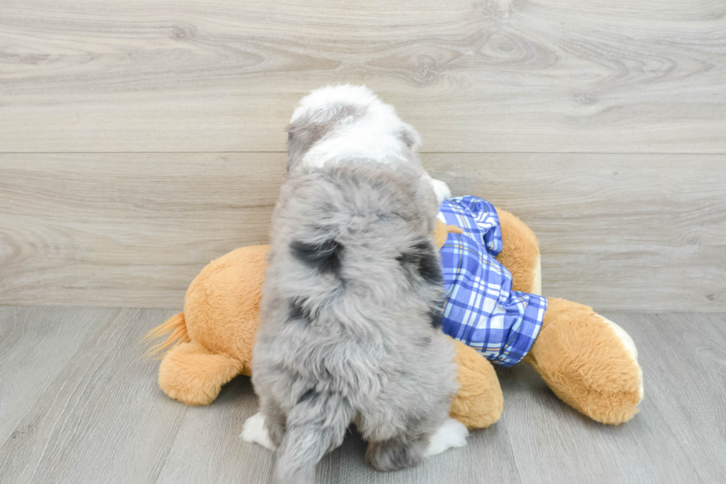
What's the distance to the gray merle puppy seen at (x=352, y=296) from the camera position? 0.482 m.
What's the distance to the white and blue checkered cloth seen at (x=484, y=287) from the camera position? 0.587 m.
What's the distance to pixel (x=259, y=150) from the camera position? 0.683 m.
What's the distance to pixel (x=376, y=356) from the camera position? 0.481 m.
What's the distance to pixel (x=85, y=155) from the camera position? 0.699 m.
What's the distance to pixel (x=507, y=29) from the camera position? 0.635 m.
